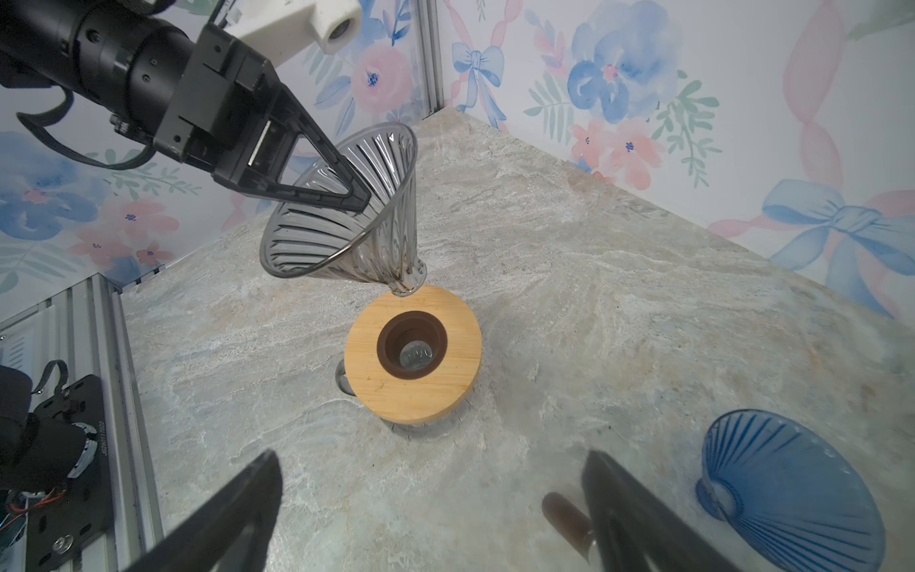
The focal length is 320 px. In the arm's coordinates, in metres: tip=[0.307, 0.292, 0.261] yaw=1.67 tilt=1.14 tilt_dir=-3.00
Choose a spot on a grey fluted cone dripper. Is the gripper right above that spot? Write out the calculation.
Grey fluted cone dripper: at (322, 243)
Going straight down, the gripper lands at: (457, 527)
Offset right in the image ≈ -0.072 m
Offset up in the image ≈ 0.131 m
Image right, in the arm's axes = (cos(yaw), sin(yaw)) = (cos(1.67), sin(1.67)) = (-0.099, 0.995)
Image up, in the arm's axes = (-sin(yaw), cos(yaw)) = (-0.995, -0.099)
Move = offset right · image right + offset up · image up = -0.072 · (-0.099, 0.995) + 0.131 · (-0.995, -0.099) = (-0.123, -0.085) m
Goal = tip + move = (0.307, 0.292) + (-0.123, -0.085) = (0.184, 0.207) m
Distance to move = √((-0.123)² + (-0.085)²) = 0.150 m
Lined up (within 0.02 m)? 0.150 ≥ 0.02, so no
